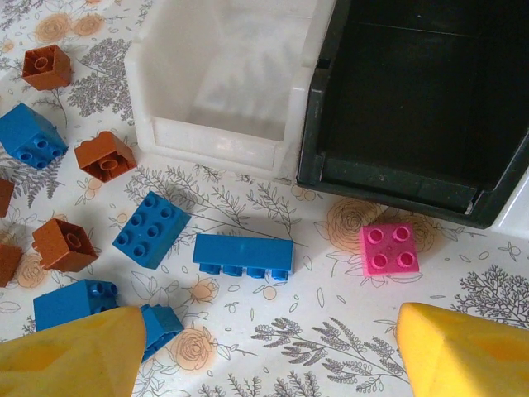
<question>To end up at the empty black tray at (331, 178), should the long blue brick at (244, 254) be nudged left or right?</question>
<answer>right</answer>
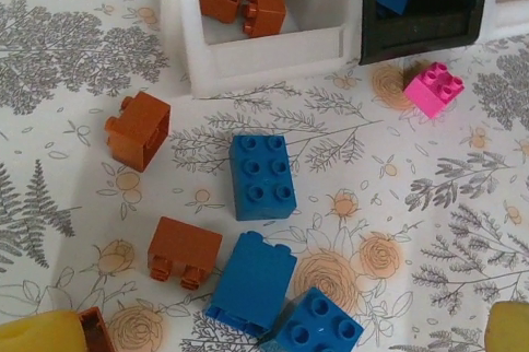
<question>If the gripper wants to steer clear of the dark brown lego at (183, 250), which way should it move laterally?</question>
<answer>right</answer>
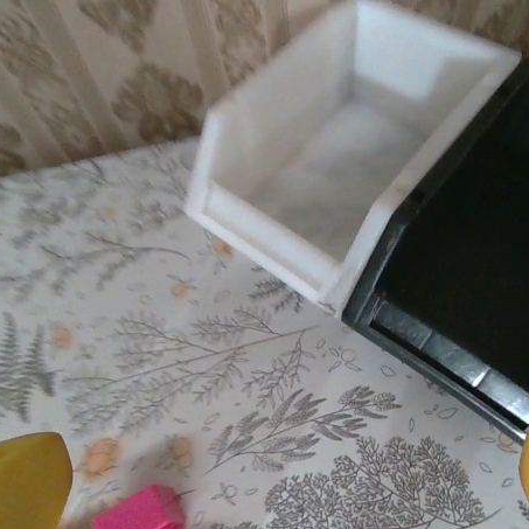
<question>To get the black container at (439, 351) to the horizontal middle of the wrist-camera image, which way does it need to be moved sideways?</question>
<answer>left</answer>
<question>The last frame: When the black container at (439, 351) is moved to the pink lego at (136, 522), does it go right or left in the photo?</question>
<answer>left</answer>
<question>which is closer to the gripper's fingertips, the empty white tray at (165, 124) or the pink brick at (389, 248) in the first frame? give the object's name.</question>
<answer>pink brick</answer>
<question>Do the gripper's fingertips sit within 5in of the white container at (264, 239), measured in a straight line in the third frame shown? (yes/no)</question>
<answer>No.</answer>
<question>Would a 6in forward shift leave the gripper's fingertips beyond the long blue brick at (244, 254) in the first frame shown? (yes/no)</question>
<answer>Yes.</answer>
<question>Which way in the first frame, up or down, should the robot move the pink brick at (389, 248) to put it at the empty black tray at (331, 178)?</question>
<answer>up</answer>
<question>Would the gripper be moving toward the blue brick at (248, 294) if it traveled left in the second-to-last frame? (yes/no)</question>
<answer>Yes.</answer>
